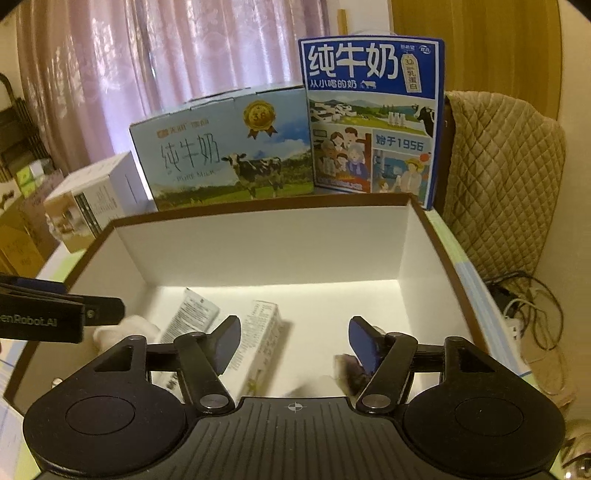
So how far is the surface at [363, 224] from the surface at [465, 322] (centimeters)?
approximately 14.9 cm
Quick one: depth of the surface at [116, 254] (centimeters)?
approximately 28.9 cm
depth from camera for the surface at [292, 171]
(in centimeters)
approximately 43.2 cm
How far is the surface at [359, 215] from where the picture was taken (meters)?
approximately 0.264 m
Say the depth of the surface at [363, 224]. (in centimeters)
approximately 26.9 cm
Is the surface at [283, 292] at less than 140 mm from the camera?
no
